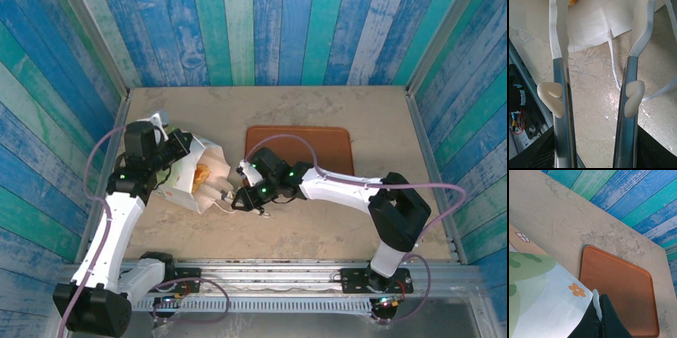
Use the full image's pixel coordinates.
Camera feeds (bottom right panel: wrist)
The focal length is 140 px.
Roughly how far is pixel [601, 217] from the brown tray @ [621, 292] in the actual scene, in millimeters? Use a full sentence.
The distance from pixel [601, 217] to the brown tray @ [621, 292] is 309 mm.
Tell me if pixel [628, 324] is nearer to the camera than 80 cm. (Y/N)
Y.
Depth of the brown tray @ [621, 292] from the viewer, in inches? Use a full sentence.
From where the picture was taken, the brown tray @ [621, 292] is about 18.8 in away.
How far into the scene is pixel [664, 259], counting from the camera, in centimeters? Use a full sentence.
The range from the camera to pixel [664, 259] is 81.2 cm.
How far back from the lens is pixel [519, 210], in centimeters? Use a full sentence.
Relative to the camera, pixel [519, 210] sits at a depth of 36.1 cm.
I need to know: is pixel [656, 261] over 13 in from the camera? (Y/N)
Y.
